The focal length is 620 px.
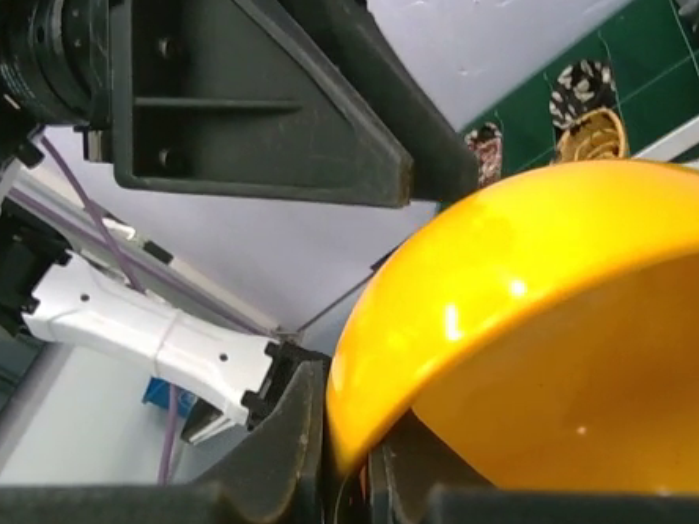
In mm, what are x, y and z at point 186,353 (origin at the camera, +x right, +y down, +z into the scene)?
(-128, 72, 485)

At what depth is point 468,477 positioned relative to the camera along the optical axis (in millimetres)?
80

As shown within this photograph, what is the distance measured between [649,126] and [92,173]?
63.0 cm

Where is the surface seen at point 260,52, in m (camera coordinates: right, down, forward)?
(-0.023, -0.053, 0.160)

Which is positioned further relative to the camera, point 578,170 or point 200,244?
point 200,244

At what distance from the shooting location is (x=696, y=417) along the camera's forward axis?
0.148 m

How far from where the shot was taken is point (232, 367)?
48.8 centimetres

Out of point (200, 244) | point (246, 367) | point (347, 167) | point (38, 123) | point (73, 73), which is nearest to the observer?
point (347, 167)

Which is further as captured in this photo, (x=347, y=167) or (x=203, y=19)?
(x=203, y=19)

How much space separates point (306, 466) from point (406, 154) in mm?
82

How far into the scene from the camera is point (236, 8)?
0.162m

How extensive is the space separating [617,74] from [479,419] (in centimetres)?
46.3

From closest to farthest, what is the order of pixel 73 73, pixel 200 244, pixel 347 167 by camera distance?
pixel 347 167
pixel 73 73
pixel 200 244

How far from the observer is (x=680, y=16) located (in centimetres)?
49.7

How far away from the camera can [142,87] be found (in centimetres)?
16.9

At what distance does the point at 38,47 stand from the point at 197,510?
23.6 centimetres

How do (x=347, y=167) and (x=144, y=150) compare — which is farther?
(x=144, y=150)

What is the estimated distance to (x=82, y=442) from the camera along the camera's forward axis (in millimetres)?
1998

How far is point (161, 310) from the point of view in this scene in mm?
499

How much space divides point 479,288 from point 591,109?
49.9 centimetres

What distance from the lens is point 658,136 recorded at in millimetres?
475

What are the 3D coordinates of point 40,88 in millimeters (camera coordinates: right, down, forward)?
(-117, -65, 237)

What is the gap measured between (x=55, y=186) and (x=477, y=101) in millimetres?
482
